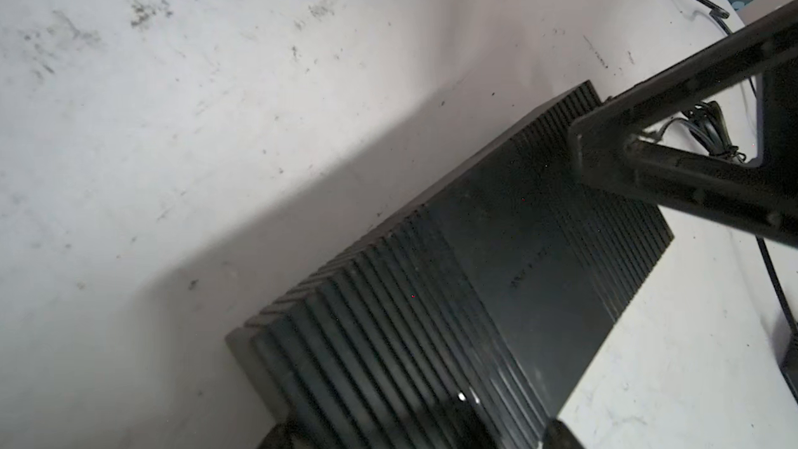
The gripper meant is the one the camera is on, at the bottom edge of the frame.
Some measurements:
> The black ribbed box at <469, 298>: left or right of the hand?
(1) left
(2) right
(2) right
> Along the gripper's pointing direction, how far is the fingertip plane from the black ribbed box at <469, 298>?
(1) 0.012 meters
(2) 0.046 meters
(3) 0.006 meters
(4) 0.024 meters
(4) 0.024 meters
